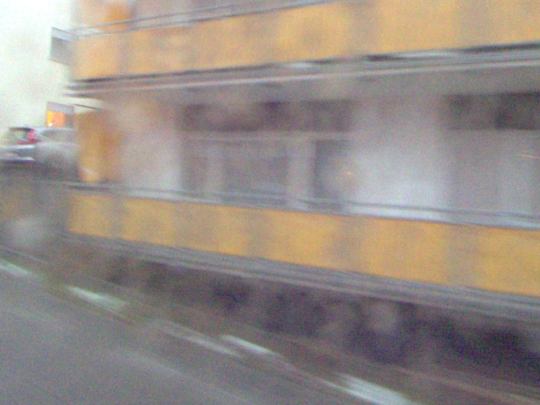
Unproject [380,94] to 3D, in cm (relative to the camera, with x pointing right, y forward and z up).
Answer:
(176, 861, 165)

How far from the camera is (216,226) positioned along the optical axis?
28.0 feet

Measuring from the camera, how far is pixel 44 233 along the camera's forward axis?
10173 mm

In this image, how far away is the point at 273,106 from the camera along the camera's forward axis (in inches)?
384

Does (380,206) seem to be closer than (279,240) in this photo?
No

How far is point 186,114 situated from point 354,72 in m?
4.51

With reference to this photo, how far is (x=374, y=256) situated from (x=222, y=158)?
4479mm

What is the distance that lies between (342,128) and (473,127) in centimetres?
210

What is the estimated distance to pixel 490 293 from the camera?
6430 millimetres

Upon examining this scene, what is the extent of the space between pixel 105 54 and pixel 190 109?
1.84m

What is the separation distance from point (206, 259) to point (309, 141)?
274cm

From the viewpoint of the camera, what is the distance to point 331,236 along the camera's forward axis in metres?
7.50

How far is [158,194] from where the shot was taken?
11299mm

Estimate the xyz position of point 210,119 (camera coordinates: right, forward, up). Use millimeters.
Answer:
(-1152, 10579, 1544)

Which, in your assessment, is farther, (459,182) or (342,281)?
(459,182)

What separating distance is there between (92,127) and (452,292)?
7.55m

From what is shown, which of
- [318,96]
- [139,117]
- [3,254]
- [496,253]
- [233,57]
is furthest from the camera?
[139,117]

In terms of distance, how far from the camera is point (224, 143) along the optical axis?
423 inches

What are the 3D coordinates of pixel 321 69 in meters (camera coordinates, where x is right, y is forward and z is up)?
(0.73, 7.65, 1.81)

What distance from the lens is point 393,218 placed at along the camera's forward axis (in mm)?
8628

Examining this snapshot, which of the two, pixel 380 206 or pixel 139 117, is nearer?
pixel 380 206

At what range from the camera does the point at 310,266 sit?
7.71 metres

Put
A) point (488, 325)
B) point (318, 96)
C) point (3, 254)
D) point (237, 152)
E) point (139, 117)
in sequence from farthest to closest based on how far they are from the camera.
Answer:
1. point (139, 117)
2. point (237, 152)
3. point (318, 96)
4. point (488, 325)
5. point (3, 254)
